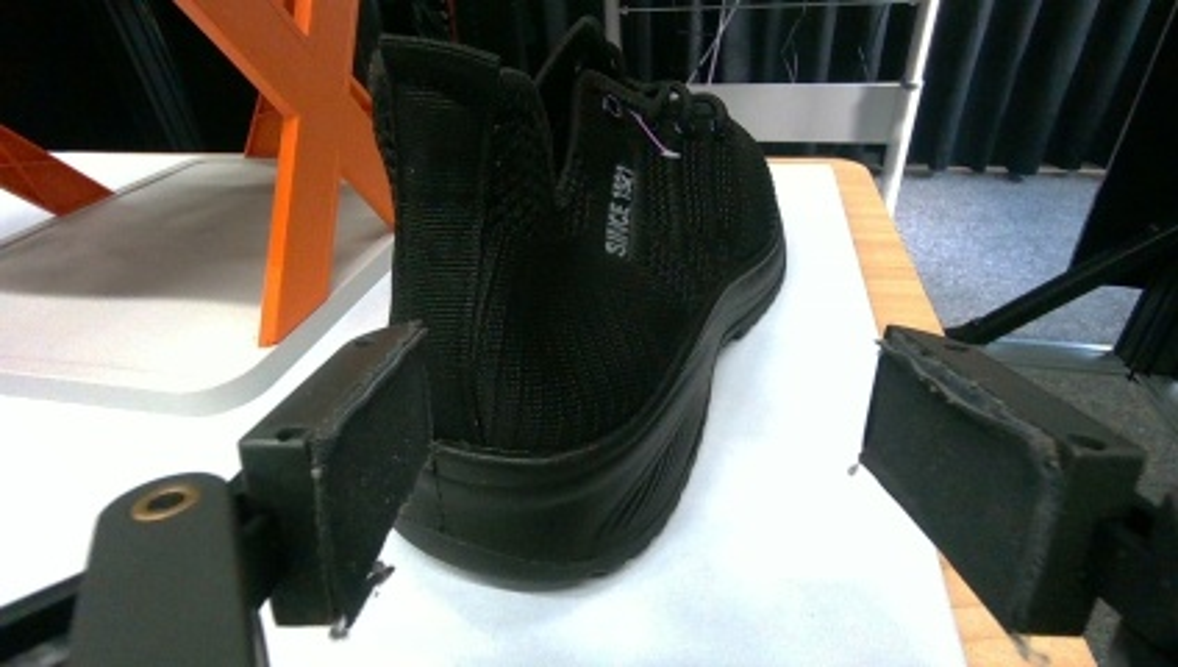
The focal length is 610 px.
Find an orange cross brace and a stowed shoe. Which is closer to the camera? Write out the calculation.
Orange cross brace: at (37, 176), depth ≈ 36.0 cm
Stowed shoe: at (590, 245), depth ≈ 16.9 cm
Comparison: 16.9 < 36.0
Closer to the camera: stowed shoe
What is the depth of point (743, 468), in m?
0.185
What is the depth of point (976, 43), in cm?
174.7
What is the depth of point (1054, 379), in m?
1.130
